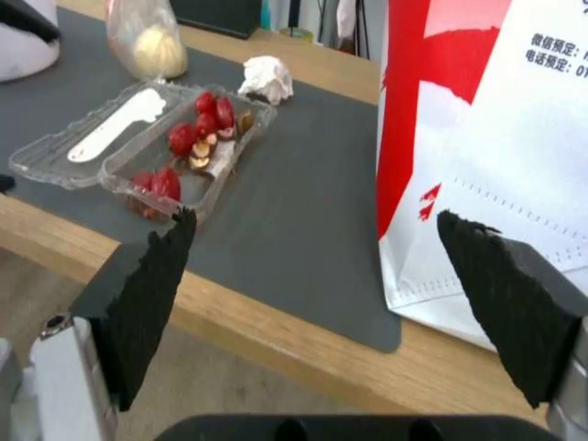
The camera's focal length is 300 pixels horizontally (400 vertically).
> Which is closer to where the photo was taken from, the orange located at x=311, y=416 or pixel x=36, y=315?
I can't see the orange here.
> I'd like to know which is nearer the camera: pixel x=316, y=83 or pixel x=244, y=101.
Pixel x=244, y=101 sits closer.
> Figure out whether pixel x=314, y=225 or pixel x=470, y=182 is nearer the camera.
Pixel x=470, y=182 is in front.
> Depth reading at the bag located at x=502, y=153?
The camera is 17.4 cm from the bag located at x=502, y=153.
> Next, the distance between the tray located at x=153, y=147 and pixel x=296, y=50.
Estimated: 44.6 cm.
